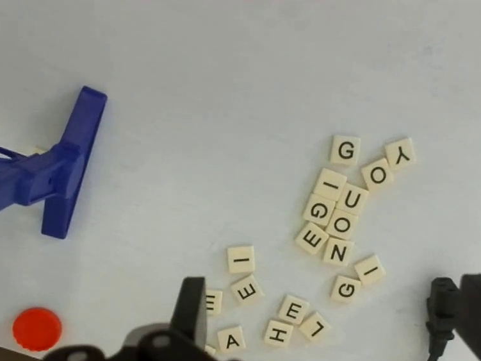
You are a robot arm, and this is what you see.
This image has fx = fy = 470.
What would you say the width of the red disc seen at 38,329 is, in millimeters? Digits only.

35

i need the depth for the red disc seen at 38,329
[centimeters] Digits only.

33.5

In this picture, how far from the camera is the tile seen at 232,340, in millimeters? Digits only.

350

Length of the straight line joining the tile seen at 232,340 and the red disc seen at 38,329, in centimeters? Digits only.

13.9

